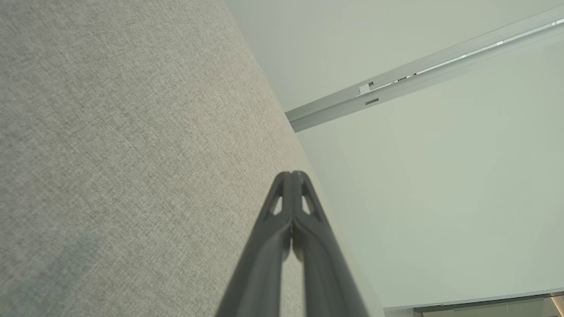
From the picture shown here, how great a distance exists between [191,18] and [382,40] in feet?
1.635

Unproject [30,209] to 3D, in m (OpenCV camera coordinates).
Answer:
(-0.111, 0.022, 0.115)

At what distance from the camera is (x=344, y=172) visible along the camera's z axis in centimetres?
85.6

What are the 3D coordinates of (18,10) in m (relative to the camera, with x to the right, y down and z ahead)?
(-0.133, -0.074, 0.130)

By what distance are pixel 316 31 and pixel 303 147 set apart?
0.329 m

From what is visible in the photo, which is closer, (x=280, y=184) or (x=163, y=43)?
(x=280, y=184)

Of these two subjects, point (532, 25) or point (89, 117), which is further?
point (532, 25)

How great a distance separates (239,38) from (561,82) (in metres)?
0.721

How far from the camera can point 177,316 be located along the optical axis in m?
0.162

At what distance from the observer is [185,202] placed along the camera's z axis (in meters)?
0.190

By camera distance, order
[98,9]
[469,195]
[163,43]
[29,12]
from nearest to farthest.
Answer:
[29,12] → [98,9] → [163,43] → [469,195]

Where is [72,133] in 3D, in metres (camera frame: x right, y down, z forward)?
(-0.109, -0.013, 0.138)

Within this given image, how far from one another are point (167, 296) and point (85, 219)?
0.066m

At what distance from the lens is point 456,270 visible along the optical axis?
3.259 feet

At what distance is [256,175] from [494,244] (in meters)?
0.990

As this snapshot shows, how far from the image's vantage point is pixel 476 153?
2.368 feet

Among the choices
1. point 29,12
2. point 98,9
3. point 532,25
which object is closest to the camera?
point 29,12

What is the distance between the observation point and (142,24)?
204 millimetres

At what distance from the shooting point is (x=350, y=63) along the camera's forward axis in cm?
66.5

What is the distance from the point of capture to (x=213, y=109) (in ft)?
0.823

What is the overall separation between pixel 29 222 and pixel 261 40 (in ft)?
2.107

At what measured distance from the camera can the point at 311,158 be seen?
0.850m

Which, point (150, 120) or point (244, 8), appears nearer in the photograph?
point (150, 120)
